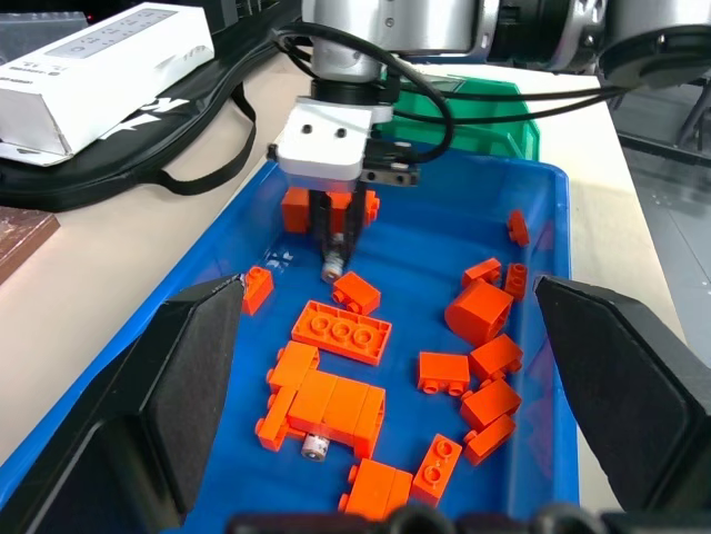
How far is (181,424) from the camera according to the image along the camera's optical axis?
0.220 feet

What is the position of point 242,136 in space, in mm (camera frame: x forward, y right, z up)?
(473, -124, 143)

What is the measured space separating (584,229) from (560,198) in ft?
0.28

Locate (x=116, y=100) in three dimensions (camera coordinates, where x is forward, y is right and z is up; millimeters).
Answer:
(420, -233, 163)

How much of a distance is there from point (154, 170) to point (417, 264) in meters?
0.26

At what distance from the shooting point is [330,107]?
242 millimetres

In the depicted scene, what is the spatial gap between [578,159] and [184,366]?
49.7 centimetres

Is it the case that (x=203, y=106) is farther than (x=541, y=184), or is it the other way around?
(x=203, y=106)

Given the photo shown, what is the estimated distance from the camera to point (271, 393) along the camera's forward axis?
255 millimetres

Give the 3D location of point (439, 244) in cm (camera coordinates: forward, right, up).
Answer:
(34.7, 6.5, 1.9)

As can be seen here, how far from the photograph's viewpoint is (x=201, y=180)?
0.39 meters

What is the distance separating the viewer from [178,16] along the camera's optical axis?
19.53 inches

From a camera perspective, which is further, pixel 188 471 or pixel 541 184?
pixel 541 184

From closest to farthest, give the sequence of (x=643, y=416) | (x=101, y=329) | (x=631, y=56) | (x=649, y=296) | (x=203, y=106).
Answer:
(x=643, y=416), (x=631, y=56), (x=101, y=329), (x=649, y=296), (x=203, y=106)

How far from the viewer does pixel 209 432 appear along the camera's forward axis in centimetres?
7.9

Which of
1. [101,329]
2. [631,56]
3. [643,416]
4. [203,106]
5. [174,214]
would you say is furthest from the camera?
[203,106]

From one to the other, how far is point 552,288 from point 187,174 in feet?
1.28

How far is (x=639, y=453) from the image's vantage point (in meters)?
0.07

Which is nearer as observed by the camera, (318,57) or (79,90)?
(318,57)

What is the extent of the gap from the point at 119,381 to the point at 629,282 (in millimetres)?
364

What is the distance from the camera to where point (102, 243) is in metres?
0.35

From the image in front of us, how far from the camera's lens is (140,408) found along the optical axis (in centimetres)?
5.8

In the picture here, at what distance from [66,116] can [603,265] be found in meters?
0.46
